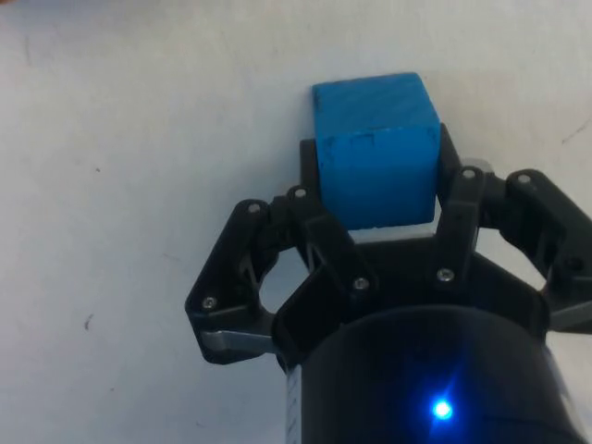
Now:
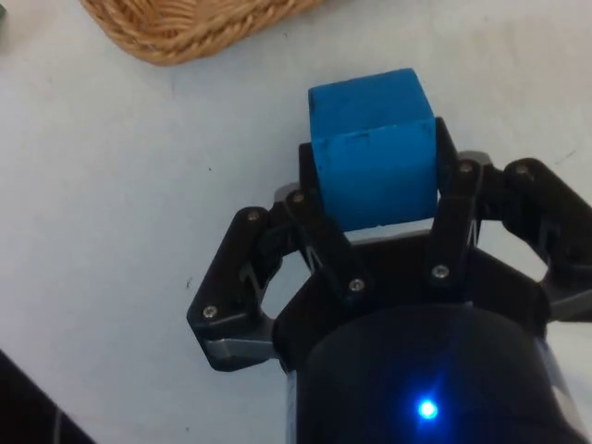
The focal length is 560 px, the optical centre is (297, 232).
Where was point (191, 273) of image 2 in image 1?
[89, 309]
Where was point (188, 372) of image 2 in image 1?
[101, 428]
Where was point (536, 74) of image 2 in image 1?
[545, 18]
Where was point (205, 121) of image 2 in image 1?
[83, 102]
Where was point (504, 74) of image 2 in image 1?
[502, 19]
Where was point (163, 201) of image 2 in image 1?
[36, 217]
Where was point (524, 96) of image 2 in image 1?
[527, 51]
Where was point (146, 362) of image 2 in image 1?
[45, 421]
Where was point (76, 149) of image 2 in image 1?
out of view
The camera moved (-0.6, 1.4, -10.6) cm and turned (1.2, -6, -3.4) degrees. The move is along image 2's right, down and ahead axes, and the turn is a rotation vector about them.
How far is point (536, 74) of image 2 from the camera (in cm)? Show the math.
Same point in image 1: (545, 18)
Lens distortion: small
Corrected for the turn = (545, 18) rotated by (-1.2, 6, 3.4) degrees = (629, 37)
Disparity in x = 629 - 536 = 93 px
Pixels from centre = 629 - 297 = 332 px
Depth = (focal length * move right - pixels from centre * move ahead) / disparity = (560 * (-0.6) - 332 * (-10.6)) / 93 = (-336 - (-3519.2)) / 93 = 3183.2 / 93 = 34.2 cm
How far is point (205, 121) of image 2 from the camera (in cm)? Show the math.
Same point in image 1: (83, 102)
Lens distortion: small
Corrected for the turn = (83, 102) rotated by (-1.2, 6, 3.4) degrees = (156, 108)
Disparity in x = 156 - 205 = -49 px
Pixels from centre = 156 - 297 = -141 px
Depth = (focal length * move right - pixels from centre * move ahead) / disparity = (560 * (-0.6) - (-141) * (-10.6)) / (-49) = (-336 - 1494.6) / (-49) = -1830.6 / (-49) = 37.4 cm
